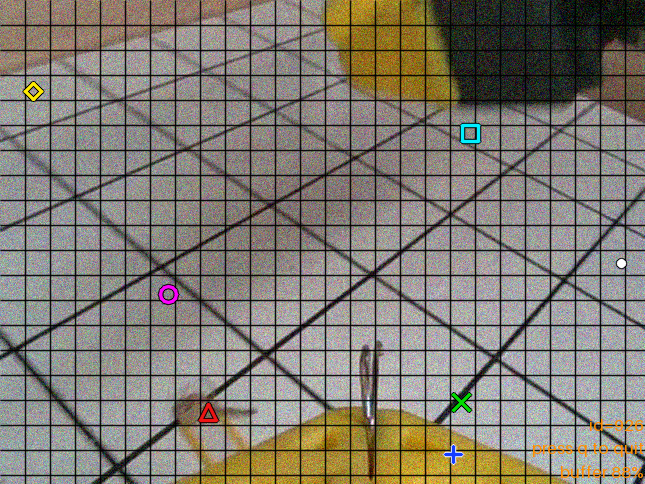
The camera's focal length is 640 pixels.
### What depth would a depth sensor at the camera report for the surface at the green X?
36.9 centimetres or so.

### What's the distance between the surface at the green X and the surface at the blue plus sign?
Straight line: 30.7 centimetres.

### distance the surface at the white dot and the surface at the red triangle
It comes to 32.2 centimetres.

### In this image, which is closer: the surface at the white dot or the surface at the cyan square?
Closer: the surface at the white dot

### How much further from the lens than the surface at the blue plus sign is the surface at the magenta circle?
33.4 centimetres more distance.

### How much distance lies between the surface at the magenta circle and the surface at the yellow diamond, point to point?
I get 28.6 centimetres.

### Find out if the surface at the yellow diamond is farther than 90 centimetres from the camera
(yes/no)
no

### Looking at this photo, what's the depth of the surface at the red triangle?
It's about 34.9 centimetres away.

